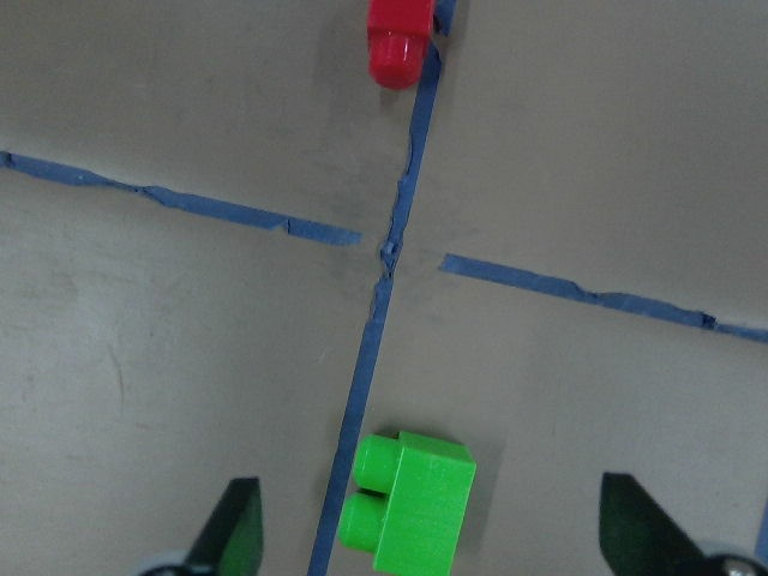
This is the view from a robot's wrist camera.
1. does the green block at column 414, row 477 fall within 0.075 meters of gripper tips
Nope
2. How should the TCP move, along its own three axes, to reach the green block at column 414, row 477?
Right 0.001 meters, down 0.046 meters, forward 0.107 meters
